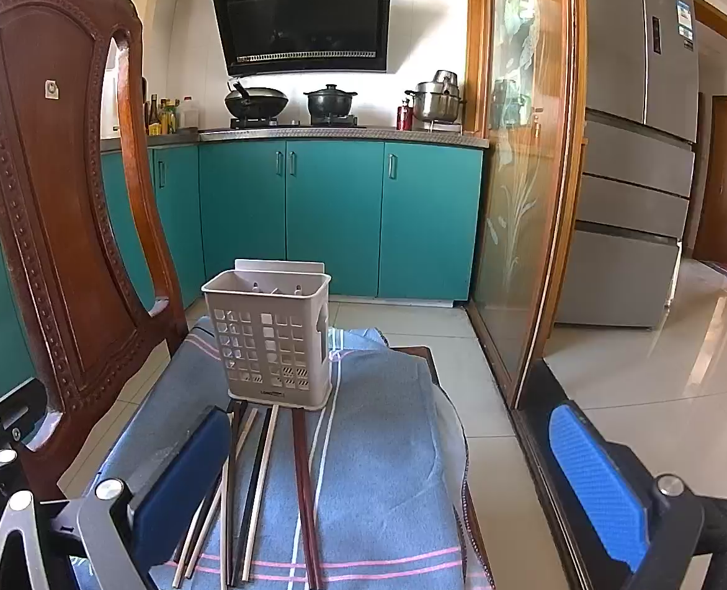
Would the point at 274,339 be more than 0.33 m from the camera in this shot? True or false?
Answer:
True
quick q: the fridge at 634,163 under 0.6 m from the cam? True or false?
Answer:
False
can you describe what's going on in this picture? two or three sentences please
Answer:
a gripper with blue pads is reaching toward a wooden chair with a blue striped cloth over its seat. a pale plastic holder with square holes sits on the cloth, with several chopsticks lying in front of it. behind is a kitchen with teal cabinets and pots on the counter, and a big fridge stands off to the right.
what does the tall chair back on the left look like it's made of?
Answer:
it looks like carved, reddish-brown wood.
Please compute the straight-line distance between the blue cloth at 373,454 and the point at 274,339.
Answer:
About 0.17 m
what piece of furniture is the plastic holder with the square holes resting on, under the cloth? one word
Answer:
chair
Depth of the blue cloth at 373,454 from the viewer?
Answer:
About 0.38 m
